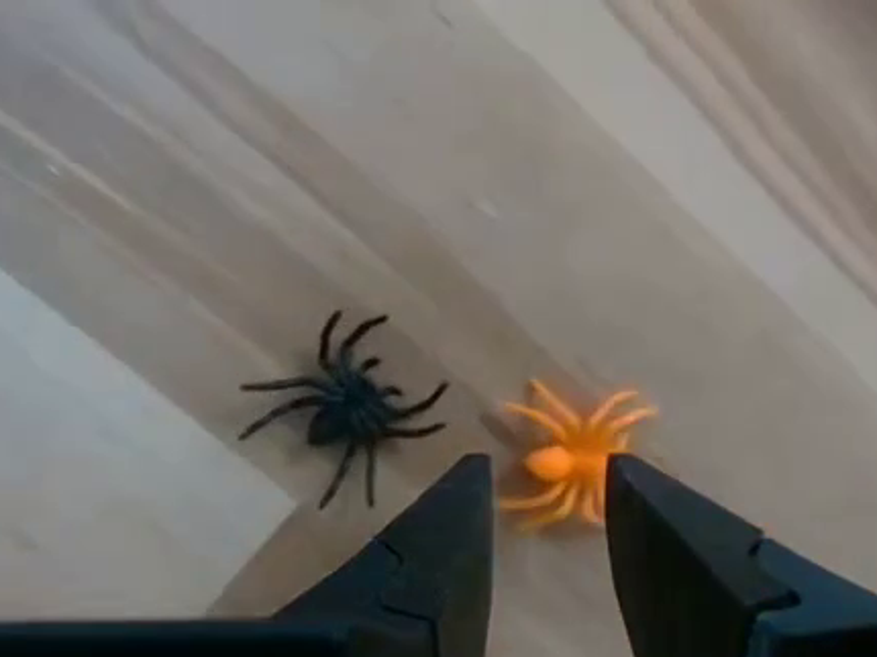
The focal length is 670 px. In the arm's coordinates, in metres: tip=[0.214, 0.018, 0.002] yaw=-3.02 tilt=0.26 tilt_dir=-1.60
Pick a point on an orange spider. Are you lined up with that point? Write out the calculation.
Orange spider: pixel (570, 453)
Going straight down, the gripper lands at: (551, 461)
Error right in the picture ~ 0.003 m
Error up in the picture ~ 0.001 m
Picture right, in the arm's axes = (cos(yaw), sin(yaw)) = (cos(-3.02), sin(-3.02)) = (-0.993, -0.121)
Picture up, in the arm's axes = (-sin(yaw), cos(yaw)) = (0.121, -0.993)
Move = error right * picture right + error up * picture up = 0.003 * (-0.993, -0.121) + 0.001 * (0.121, -0.993) = (-0.003, -0.001) m
Goal = tip + move = (0.214, 0.018) + (-0.003, -0.001) = (0.211, 0.017) m
Distance to move = sqrt((-0.003)**2 + (-0.001)**2) = 0.003 m
Lined up (within 0.02 m)? 0.003 < 0.02, so yes
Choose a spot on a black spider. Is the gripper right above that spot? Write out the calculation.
Black spider: pixel (343, 405)
Going straight down, the gripper lands at: (551, 461)
Error right in the picture ~ -0.038 m
Error up in the picture ~ 0.010 m
Picture right, in the arm's axes = (cos(yaw), sin(yaw)) = (cos(-3.02), sin(-3.02)) = (-0.993, -0.121)
Picture up, in the arm's axes = (-sin(yaw), cos(yaw)) = (0.121, -0.993)
Move = error right * picture right + error up * picture up = -0.038 * (-0.993, -0.121) + 0.010 * (0.121, -0.993) = (0.039, -0.005) m
Goal = tip + move = (0.214, 0.018) + (0.039, -0.005) = (0.253, 0.013) m
Distance to move = sqrt(0.039**2 + (-0.005)**2) = 0.039 m
Lined up (within 0.02 m)? 0.039 >= 0.02, so no
